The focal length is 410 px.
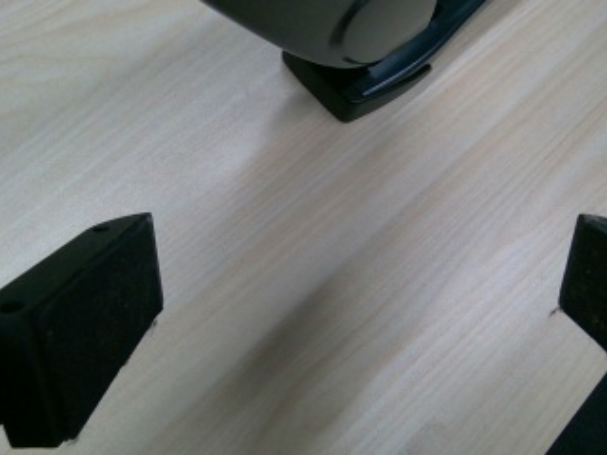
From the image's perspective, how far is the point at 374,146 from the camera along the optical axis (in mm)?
177

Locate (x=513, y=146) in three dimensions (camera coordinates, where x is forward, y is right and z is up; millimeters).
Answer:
(183, 96, 37)

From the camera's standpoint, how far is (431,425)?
0.498 ft

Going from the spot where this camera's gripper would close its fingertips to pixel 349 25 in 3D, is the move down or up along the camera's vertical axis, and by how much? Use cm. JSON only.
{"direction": "up", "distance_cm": 5.3}

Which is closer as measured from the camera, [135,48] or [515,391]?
[515,391]

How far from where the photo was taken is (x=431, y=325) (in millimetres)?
161

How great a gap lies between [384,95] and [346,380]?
0.116m

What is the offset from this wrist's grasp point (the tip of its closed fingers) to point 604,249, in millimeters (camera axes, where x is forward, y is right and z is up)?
(-33, 42, -2)

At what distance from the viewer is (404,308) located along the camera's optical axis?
16.1 cm

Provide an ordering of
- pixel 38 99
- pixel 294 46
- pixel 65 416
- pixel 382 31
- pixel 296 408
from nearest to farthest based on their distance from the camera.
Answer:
pixel 65 416 → pixel 294 46 → pixel 382 31 → pixel 296 408 → pixel 38 99

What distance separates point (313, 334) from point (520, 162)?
12.1 centimetres

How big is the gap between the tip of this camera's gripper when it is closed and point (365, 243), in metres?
0.056

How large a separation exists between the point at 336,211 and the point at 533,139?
101 mm

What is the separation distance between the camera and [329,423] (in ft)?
0.489

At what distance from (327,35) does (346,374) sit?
0.116 metres

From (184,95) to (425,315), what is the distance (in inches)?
5.27

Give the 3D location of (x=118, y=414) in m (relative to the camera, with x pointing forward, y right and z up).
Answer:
(0.145, -0.063, -0.064)

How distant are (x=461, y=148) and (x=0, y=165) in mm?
186

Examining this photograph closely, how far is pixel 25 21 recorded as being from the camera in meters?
0.177

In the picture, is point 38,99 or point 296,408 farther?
point 38,99

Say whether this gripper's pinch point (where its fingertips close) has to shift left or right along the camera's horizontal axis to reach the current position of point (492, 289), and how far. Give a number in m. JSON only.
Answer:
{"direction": "right", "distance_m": 0.061}

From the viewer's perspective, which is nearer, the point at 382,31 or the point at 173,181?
the point at 382,31

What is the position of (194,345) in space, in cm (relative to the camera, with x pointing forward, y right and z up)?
(15.2, -3.9, -4.3)

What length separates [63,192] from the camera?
0.162 m

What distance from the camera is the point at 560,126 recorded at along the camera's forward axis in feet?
0.615

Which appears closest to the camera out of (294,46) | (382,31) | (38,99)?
(294,46)

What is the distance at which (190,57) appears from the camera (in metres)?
0.180
